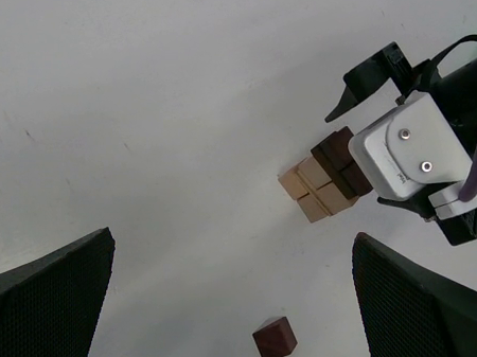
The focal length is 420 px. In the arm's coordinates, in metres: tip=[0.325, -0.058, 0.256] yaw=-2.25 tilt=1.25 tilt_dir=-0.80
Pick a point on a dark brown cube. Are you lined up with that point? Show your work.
Dark brown cube: pixel (275, 340)
Where the gripper would land if lowered vertically: (141, 297)
Gap right in the picture ≈ 0.127 m
Gap up in the picture ≈ -0.033 m
Picture right, in the arm's axes = (cos(yaw), sin(yaw)) = (cos(-2.25), sin(-2.25)) = (-0.628, -0.778)
Picture up, in the arm's axes = (-sin(yaw), cos(yaw)) = (0.778, -0.628)
Move = gap right × picture right + gap up × picture up = 0.127 × (-0.628, -0.778) + (-0.033) × (0.778, -0.628) = (-0.105, -0.078) m
Target = tip + move = (0.325, -0.058) + (-0.105, -0.078) = (0.220, -0.136) m
Distance to move = √((-0.105)² + (-0.078)²) = 0.131 m
Lined up (within 0.02 m)? 0.131 ≥ 0.02, so no
